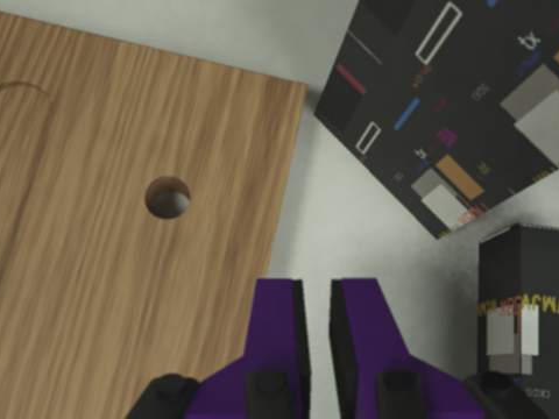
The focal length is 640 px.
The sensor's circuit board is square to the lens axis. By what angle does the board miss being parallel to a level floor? 15°
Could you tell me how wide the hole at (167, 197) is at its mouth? 1.3 centimetres
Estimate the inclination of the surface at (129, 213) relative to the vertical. 90°
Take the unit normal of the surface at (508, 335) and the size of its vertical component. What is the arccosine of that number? 90°
